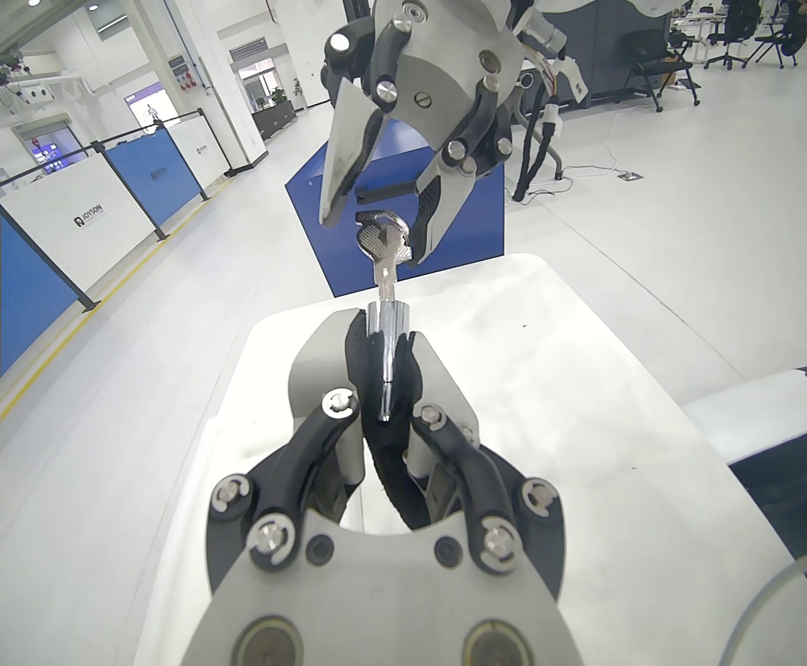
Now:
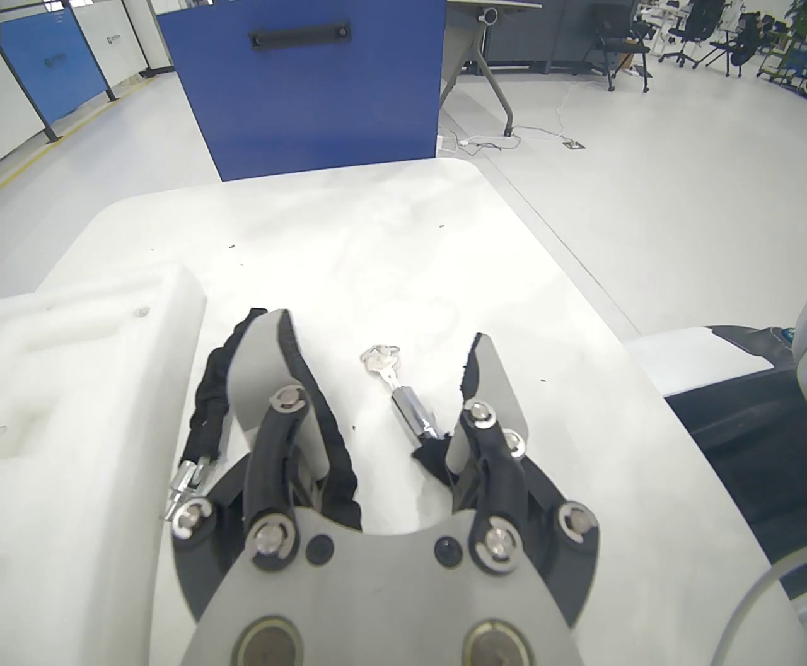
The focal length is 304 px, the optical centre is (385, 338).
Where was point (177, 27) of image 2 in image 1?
[301, 193]
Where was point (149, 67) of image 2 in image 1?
[231, 168]
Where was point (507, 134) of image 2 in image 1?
[558, 177]
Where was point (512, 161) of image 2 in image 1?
[567, 203]
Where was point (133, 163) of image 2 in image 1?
[231, 254]
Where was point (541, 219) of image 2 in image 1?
[608, 259]
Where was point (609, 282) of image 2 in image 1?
[695, 317]
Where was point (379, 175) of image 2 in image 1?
[461, 278]
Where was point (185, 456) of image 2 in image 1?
hidden
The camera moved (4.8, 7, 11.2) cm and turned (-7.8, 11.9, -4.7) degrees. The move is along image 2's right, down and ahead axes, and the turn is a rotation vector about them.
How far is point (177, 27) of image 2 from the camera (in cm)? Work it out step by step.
In image 1: (301, 193)
Lens distortion: too large to triangulate
Depth by eye ≈ 38.4 cm
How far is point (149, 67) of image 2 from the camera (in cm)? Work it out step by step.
In image 1: (231, 168)
Lens distortion: too large to triangulate
Depth by eye ≈ 424.0 cm
